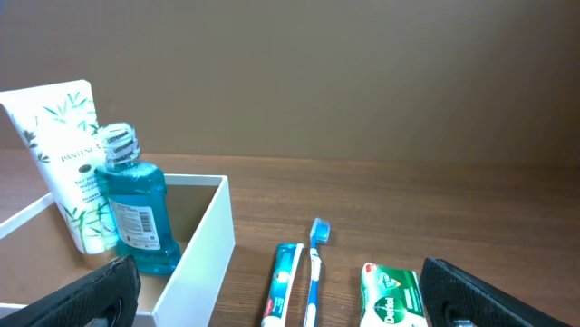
In the approach direction, what's the distance between the fingertips and the white Pantene tube at [51, 113]? Give it in centimetres. No need to be exact. -> Approx. 20 centimeters.
How far left or right of the fingertips is the blue Listerine mouthwash bottle at [130, 177]? Give it in centimetres. No need to be exact. -> Left by 15 centimeters.
30 centimeters forward along the gripper axis — would that still leave it short of the blue Listerine mouthwash bottle at [130, 177]? -> Nope.
